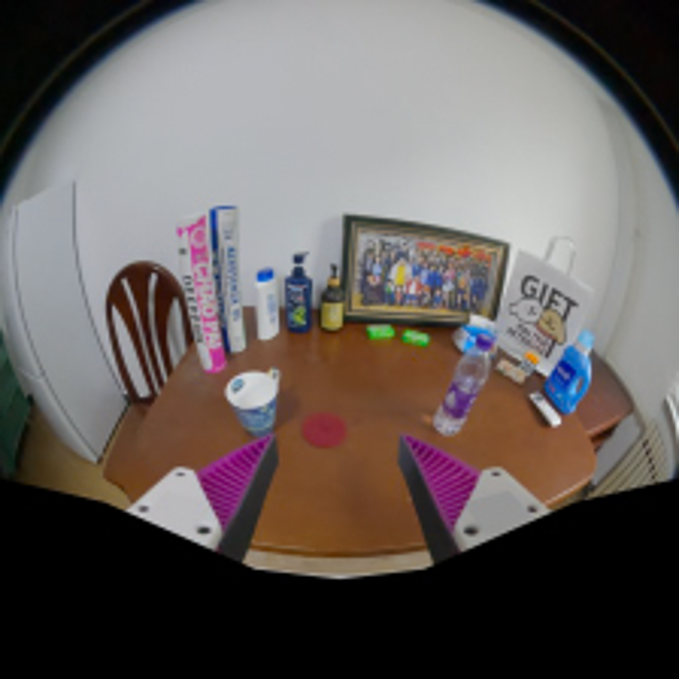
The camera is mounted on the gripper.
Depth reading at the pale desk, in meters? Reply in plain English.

I can't find the pale desk in this picture.

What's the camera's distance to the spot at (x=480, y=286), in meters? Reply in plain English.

Its depth is about 0.859 m.

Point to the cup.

(x=253, y=395)

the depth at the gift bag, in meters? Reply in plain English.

Estimated at 0.645 m.

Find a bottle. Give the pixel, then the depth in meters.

(x=465, y=377), 0.427 m

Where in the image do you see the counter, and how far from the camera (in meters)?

(x=350, y=480), 0.420 m

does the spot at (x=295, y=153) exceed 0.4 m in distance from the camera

Yes

